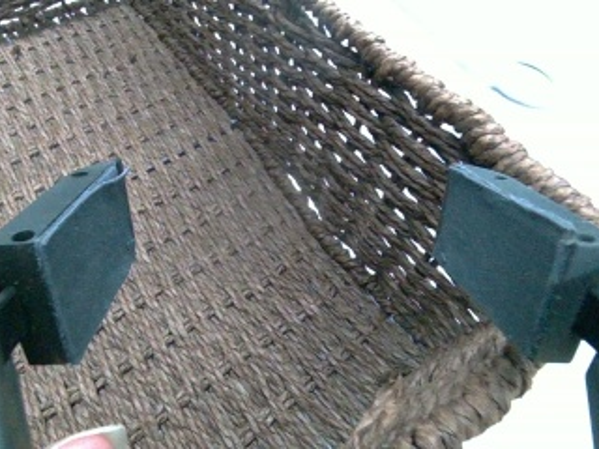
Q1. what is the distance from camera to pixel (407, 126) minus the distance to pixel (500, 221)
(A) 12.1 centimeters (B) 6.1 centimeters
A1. (B) 6.1 centimeters

